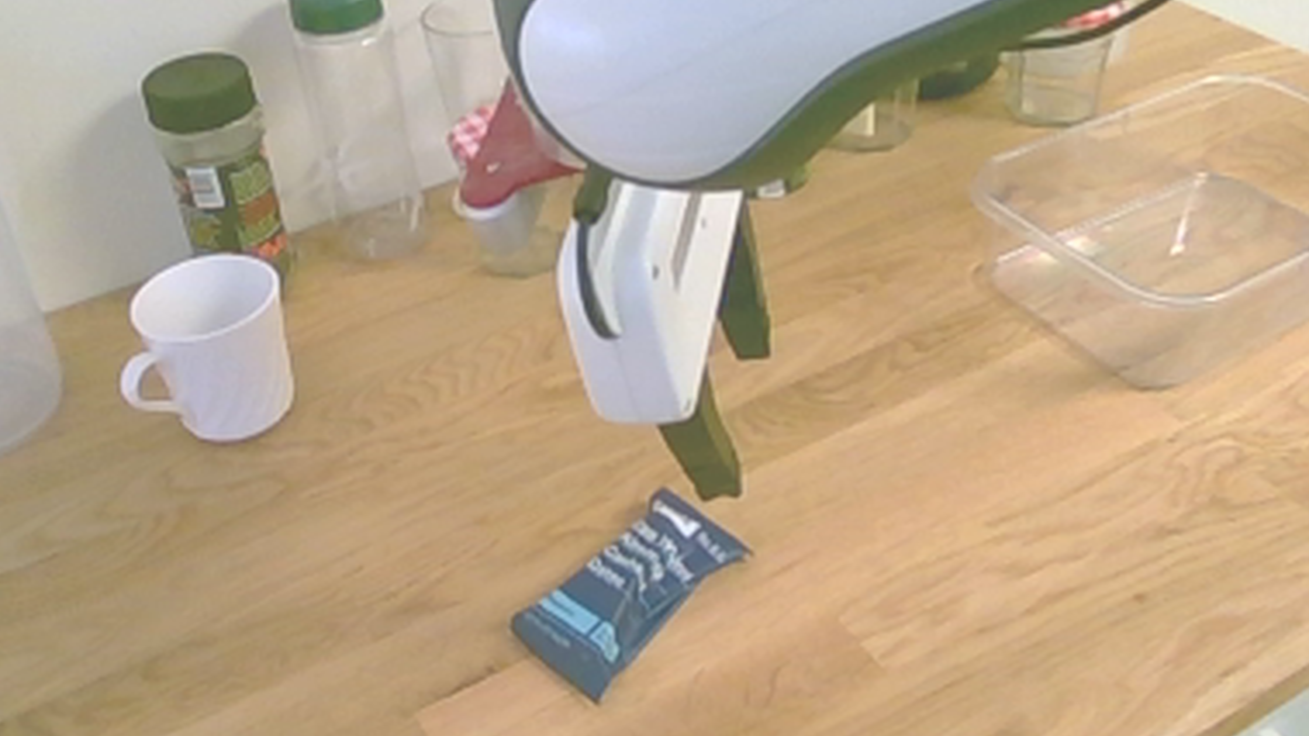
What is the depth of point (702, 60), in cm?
32.5
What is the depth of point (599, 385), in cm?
48.8
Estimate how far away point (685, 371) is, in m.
0.490
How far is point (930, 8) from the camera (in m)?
0.302
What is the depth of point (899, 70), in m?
0.316
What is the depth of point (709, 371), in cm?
54.5
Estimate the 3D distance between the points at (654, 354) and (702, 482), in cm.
13.4
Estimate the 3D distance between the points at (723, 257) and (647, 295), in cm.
8.8
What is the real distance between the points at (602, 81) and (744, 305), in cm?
30.7
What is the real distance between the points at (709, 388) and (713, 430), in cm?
2.0
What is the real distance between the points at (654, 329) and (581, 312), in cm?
2.6
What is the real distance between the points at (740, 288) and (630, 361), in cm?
16.4
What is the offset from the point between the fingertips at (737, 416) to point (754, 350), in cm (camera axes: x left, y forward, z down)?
-1.1, 2.5, -3.0
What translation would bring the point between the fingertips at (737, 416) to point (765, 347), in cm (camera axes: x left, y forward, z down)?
-1.5, 2.1, -3.2
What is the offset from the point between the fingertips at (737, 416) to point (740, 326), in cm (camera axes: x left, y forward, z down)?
-0.3, 1.6, -4.2
